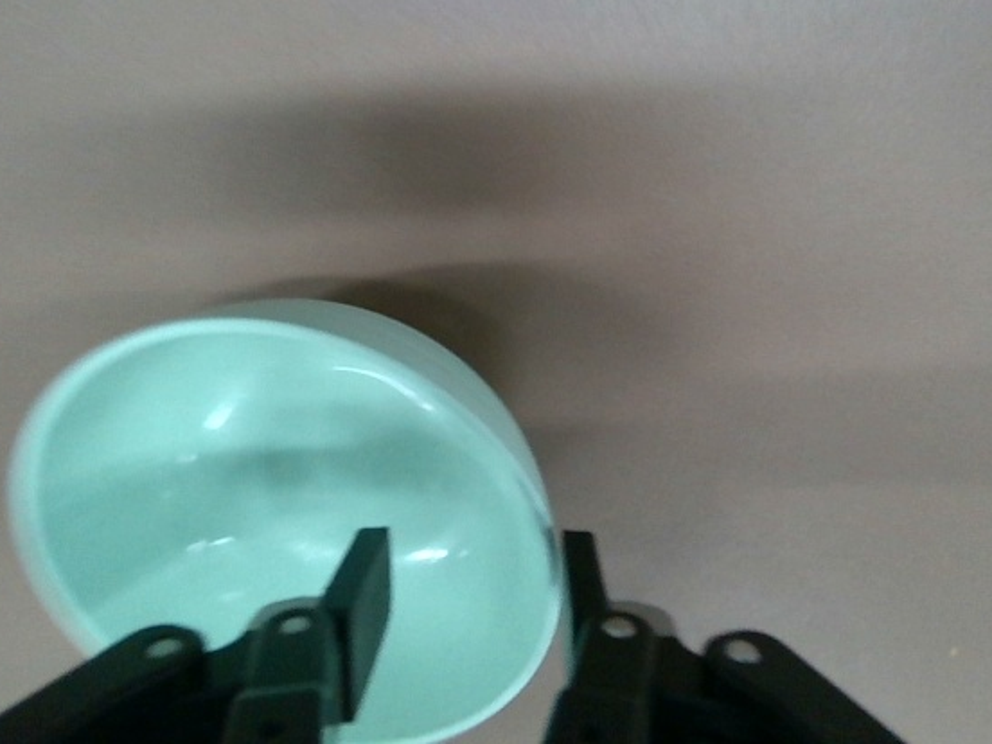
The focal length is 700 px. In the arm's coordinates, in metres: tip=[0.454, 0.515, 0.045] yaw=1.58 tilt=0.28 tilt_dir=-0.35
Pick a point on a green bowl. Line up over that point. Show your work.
Green bowl: pixel (202, 466)
Where the gripper would land: (491, 507)
Offset right in the image ≈ -0.079 m
Offset up in the image ≈ 0.009 m
Image right, in the arm's axes = (cos(yaw), sin(yaw)) = (cos(1.58), sin(1.58)) = (-0.009, 1.000)
Image up, in the arm's axes = (-sin(yaw), cos(yaw)) = (-1.000, -0.009)
Move = offset right * image right + offset up * image up = -0.079 * (-0.009, 1.000) + 0.009 * (-1.000, -0.009) = (-0.008, -0.079) m
Goal = tip + move = (0.454, 0.515) + (-0.008, -0.079) = (0.446, 0.436) m
Length of the move = sqrt((-0.008)^2 + (-0.079)^2) = 0.079 m
Lined up already (within 0.02 m)? 0.079 >= 0.02, so no
